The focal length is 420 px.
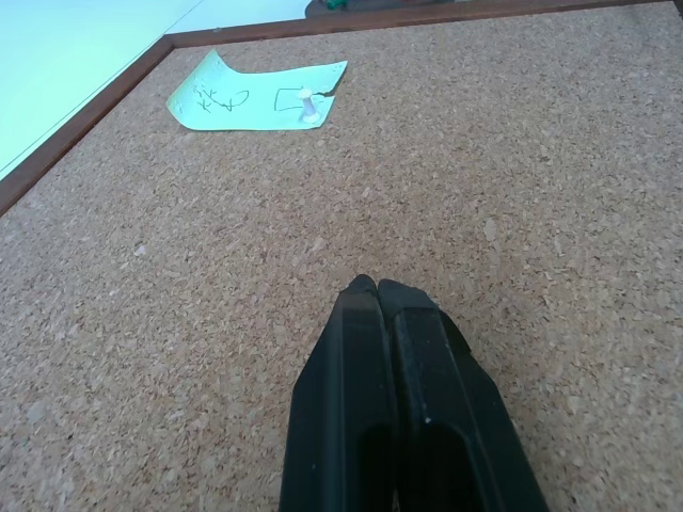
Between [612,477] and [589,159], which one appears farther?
[589,159]

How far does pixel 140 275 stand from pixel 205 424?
0.190 ft

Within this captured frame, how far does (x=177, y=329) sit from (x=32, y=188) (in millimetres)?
122

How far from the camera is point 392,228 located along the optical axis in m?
0.123

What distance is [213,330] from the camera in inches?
4.40

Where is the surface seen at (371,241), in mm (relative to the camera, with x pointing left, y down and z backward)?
(-9, -5, -121)

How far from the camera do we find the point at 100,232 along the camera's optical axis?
14.9 centimetres

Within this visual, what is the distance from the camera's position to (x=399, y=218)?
0.125 metres

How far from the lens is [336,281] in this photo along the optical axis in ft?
0.376

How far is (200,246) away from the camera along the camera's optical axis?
0.439ft

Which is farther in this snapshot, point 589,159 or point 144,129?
point 144,129

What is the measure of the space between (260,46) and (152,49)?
0.077m

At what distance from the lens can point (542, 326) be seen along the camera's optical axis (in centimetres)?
9.5

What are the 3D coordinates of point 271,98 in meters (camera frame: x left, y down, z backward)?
(0.032, -0.073, -0.188)

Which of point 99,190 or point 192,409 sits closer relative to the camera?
point 192,409

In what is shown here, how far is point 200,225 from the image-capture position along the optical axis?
0.462ft

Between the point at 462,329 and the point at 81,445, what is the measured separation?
9.4 cm
